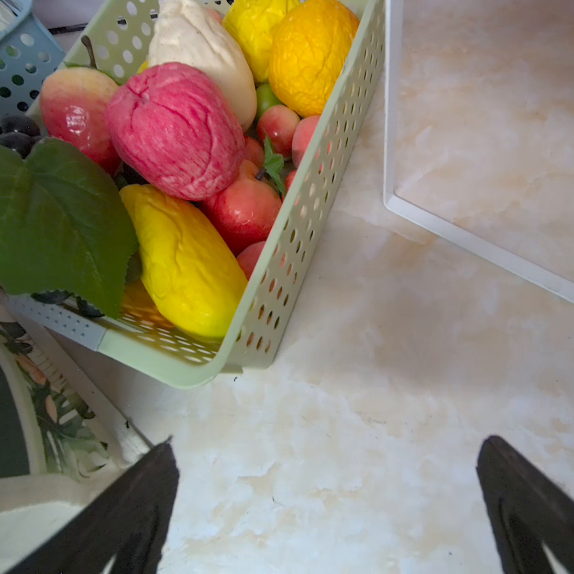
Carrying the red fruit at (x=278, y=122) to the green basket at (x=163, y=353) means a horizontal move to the left in the frame.
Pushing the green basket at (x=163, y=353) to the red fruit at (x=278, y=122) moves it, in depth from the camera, farther
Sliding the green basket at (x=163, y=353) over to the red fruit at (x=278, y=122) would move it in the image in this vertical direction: up.
